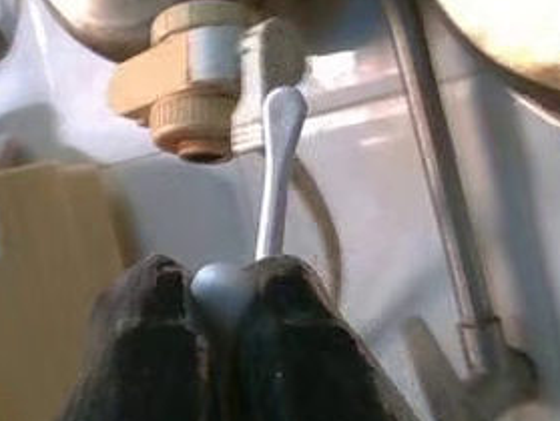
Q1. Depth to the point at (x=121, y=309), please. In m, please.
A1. 0.081

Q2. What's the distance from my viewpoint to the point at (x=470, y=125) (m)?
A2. 0.448

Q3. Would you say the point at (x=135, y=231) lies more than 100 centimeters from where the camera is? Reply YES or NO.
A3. NO

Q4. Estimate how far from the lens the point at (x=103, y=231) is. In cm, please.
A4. 60.9

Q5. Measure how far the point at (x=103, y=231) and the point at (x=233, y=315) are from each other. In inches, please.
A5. 21.2

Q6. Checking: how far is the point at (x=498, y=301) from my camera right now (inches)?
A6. 18.1

